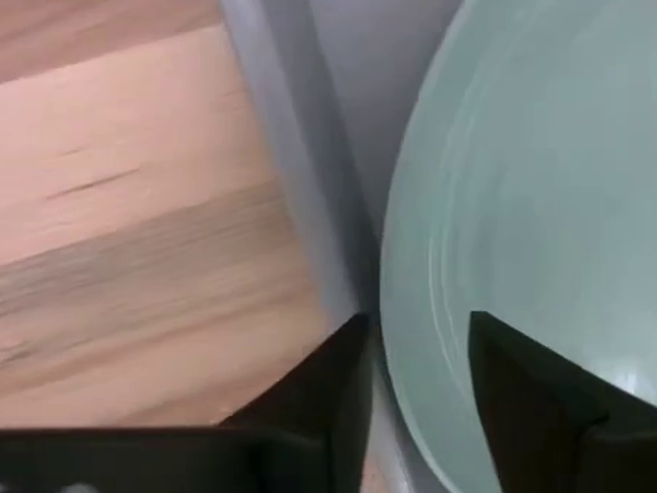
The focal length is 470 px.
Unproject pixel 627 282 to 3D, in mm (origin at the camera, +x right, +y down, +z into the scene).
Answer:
(93, 11, 137)

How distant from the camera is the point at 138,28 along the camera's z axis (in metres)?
0.131

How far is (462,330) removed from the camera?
0.449 ft

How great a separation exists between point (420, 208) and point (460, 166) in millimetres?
16

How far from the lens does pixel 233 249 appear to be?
0.153 m

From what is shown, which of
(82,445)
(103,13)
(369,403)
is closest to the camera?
(82,445)

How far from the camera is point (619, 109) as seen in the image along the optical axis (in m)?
0.124

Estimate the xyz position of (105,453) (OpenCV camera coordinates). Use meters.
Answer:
(-0.017, 0.016, 0.037)

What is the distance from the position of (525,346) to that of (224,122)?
0.103 metres

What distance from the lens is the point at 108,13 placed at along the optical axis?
13.0 centimetres

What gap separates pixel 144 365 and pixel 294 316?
52 millimetres

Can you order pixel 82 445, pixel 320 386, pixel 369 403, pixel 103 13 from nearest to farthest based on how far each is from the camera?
pixel 82 445 → pixel 320 386 → pixel 369 403 → pixel 103 13

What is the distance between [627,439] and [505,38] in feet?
0.333

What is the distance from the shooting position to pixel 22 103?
0.441 ft

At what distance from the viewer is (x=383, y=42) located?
137mm

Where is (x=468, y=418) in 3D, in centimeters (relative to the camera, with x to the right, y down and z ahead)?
(4.4, 5.4, 14.4)

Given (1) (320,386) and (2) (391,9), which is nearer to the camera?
(1) (320,386)

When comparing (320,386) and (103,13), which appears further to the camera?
(103,13)

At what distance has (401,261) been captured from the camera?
129mm

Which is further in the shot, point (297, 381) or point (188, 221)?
point (188, 221)

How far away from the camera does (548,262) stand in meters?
0.135

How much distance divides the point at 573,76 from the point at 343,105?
2.54 inches

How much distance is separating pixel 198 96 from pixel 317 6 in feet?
0.138
